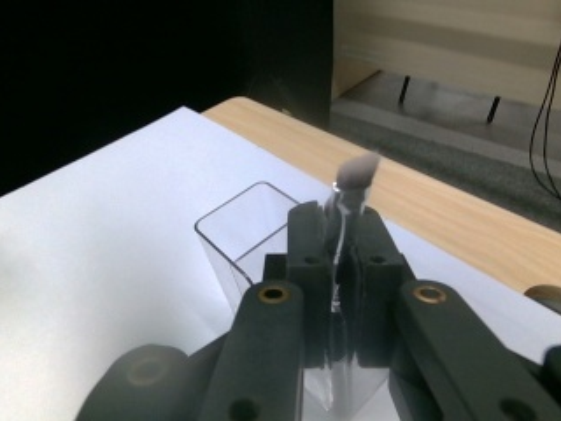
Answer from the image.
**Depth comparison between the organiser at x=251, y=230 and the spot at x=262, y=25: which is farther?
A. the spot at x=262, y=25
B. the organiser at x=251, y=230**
A. the spot at x=262, y=25

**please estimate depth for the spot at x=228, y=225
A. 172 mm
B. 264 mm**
B. 264 mm

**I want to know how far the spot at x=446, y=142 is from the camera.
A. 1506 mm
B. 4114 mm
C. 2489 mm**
A. 1506 mm

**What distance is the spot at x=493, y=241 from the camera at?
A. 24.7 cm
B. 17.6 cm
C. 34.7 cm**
C. 34.7 cm

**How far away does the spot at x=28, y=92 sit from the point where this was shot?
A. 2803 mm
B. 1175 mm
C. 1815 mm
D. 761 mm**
D. 761 mm

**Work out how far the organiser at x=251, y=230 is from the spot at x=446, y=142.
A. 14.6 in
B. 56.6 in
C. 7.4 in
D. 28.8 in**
B. 56.6 in

